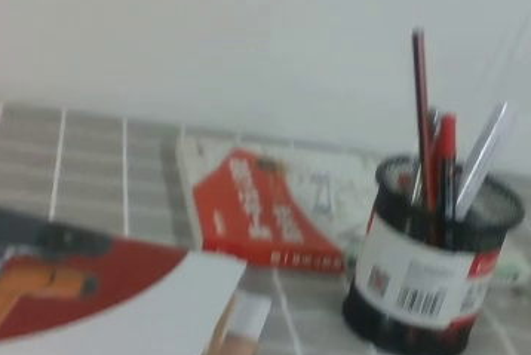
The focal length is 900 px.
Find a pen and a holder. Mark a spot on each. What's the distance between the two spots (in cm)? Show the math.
Pen: pixel (420, 83), depth ≈ 53.6 cm
Holder: pixel (426, 274), depth ≈ 51.7 cm
Offset in the image plane ≈ 11.3 cm
Depth offset = 53.6 - 51.7 = 1.9 cm
Distance = sqrt(offset in the image plane^2 + depth offset^2) = sqrt(11.3^2 + 1.9^2) = 11.5 cm
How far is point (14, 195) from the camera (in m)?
0.619
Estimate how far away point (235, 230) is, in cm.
60.7
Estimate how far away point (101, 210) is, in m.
0.627
